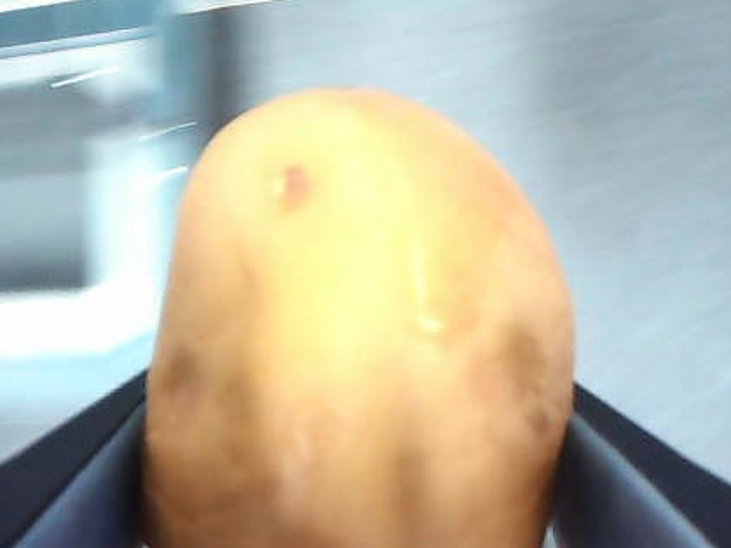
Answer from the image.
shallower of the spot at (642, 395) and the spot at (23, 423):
The spot at (642, 395).
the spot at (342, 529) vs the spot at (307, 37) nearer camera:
The spot at (342, 529).
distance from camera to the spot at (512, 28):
31.4 centimeters.
